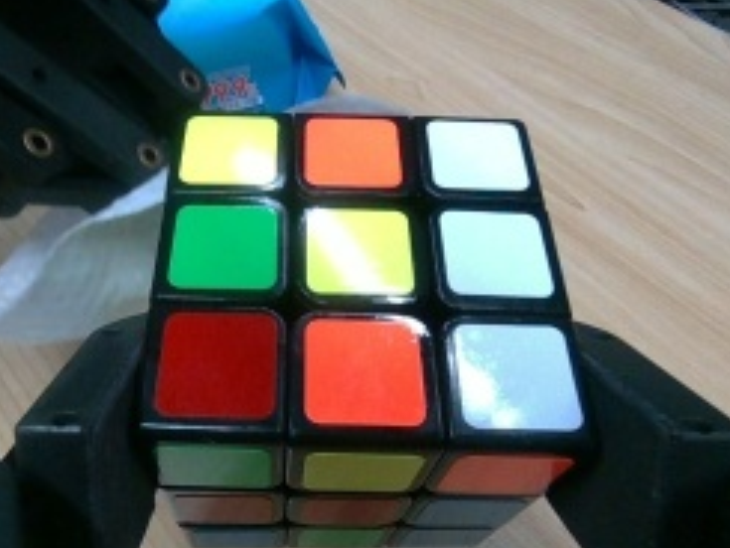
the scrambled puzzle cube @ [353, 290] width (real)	5 centimetres.
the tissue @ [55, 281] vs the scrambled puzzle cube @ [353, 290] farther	The tissue.
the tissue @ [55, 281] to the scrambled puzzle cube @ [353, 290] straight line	7 centimetres.
